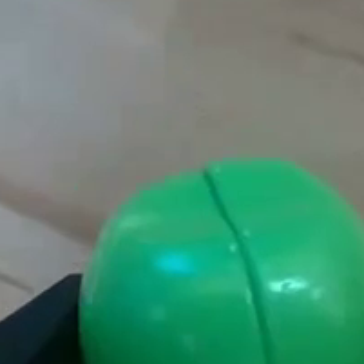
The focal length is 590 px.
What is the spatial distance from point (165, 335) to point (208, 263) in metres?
0.011

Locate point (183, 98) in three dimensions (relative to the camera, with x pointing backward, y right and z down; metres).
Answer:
(-0.122, 0.000, -0.017)

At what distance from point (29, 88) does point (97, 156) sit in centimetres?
2.1

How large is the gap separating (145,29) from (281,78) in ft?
0.096

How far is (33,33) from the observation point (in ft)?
0.407

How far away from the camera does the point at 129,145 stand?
12.5 centimetres

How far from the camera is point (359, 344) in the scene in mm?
79

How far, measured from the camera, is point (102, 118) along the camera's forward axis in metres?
0.125

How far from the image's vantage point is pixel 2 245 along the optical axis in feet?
0.432

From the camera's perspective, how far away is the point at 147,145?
124mm

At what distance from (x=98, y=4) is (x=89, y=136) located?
2.7cm

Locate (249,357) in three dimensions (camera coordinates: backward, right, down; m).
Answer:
(-0.075, 0.009, 0.023)

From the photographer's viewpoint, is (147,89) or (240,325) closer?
(240,325)

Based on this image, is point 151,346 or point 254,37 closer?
point 151,346

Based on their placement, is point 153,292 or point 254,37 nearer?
point 153,292

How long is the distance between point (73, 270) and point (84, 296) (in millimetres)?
44

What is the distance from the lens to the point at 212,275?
0.252 feet

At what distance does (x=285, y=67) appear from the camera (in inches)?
4.65

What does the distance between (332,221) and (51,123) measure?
6.7 cm

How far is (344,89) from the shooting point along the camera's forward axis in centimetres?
11.7

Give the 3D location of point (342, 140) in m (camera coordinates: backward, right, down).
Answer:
(-0.118, 0.032, -0.008)
